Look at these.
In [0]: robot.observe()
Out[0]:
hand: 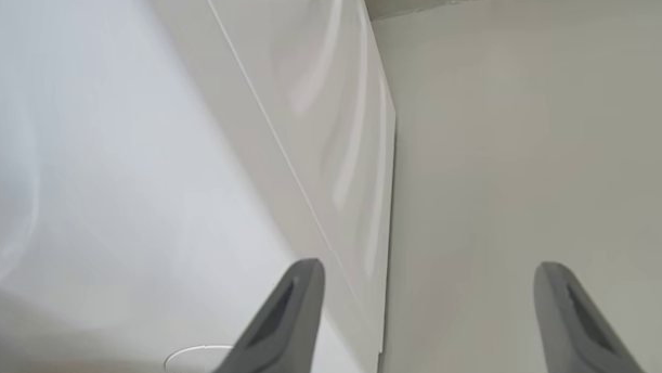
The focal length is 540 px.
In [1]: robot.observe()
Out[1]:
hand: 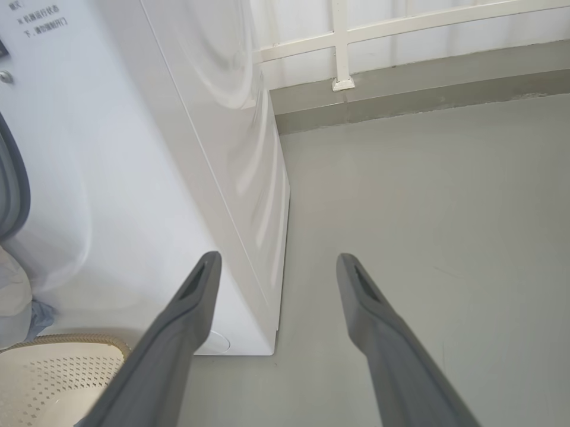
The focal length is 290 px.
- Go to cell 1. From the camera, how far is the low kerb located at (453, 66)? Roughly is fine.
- 0.90 meters
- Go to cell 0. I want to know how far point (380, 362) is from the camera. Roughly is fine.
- 0.49 meters
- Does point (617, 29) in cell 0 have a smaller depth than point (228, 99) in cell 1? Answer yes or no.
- no
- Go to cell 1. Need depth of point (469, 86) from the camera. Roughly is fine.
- 0.80 meters
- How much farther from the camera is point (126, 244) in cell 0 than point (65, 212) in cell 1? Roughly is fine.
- 0.07 meters
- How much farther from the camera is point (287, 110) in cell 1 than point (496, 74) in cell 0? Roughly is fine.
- 0.17 meters
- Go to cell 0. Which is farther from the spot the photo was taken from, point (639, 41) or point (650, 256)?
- point (639, 41)
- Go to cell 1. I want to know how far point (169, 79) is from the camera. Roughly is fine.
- 0.19 meters
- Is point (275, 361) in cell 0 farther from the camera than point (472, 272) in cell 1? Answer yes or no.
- no
